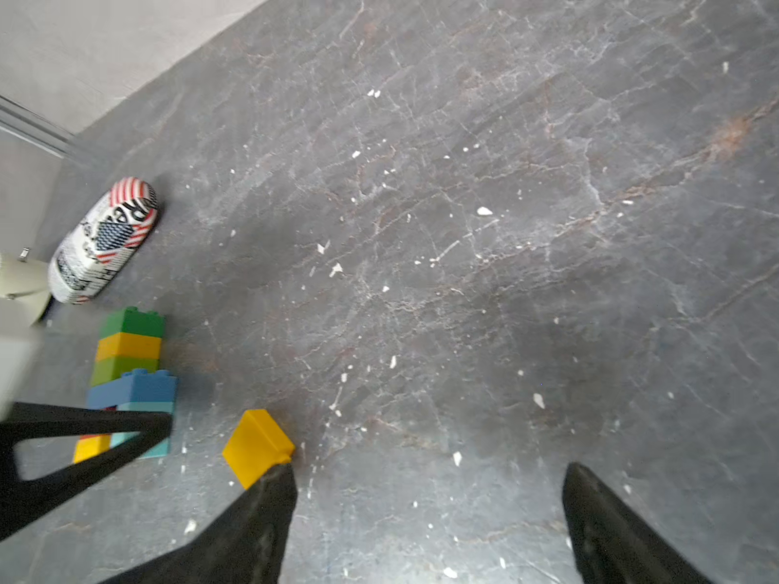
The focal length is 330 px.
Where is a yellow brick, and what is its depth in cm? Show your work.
Position in the image: (260, 447)
Opposite edges: (227, 462), (280, 428)
Span in the image = √((280 - 227)² + (462 - 428)²) = 63 px
True span ≈ 3.9 cm
Depth = focal length · true span / span in the image = 330 · 3.9 / 63 = 20.4 cm
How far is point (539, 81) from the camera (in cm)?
20.8
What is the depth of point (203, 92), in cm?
39.6
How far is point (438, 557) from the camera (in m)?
0.161
